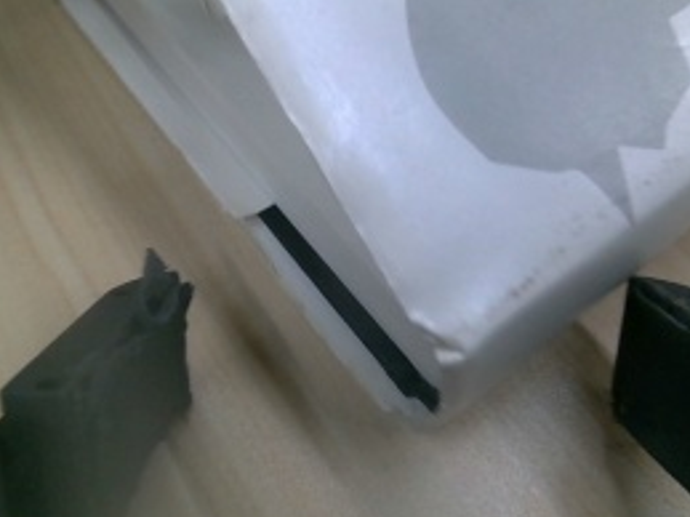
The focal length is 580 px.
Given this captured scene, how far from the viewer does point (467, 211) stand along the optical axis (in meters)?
0.075

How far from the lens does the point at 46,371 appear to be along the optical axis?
0.205ft

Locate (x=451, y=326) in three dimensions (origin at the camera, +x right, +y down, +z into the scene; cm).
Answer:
(1.5, 0.9, 8.0)

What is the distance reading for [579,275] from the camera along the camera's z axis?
0.283ft

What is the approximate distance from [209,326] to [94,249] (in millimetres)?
31

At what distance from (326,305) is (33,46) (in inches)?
4.25

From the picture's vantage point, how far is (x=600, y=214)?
8.7 cm

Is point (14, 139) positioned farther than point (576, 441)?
Yes

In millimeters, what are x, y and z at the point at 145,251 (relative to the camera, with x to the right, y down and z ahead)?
(-41, -1, 119)

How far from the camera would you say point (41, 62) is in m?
0.148

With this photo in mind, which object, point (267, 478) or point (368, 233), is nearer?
point (368, 233)

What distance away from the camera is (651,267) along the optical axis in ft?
0.377

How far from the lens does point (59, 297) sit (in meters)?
0.113

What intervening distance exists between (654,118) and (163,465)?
9.8 cm

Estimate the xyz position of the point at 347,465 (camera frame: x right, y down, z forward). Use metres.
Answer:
(0.000, 0.035, 0.096)

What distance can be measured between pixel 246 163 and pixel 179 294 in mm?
46

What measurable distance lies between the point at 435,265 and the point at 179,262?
2.49 inches

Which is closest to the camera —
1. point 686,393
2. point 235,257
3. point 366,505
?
point 686,393

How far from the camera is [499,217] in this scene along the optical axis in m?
0.079

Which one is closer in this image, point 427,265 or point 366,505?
point 427,265

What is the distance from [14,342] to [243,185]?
0.178 ft

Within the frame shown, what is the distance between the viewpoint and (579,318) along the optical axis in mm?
110

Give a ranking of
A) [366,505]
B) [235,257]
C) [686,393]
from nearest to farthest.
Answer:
[686,393], [366,505], [235,257]
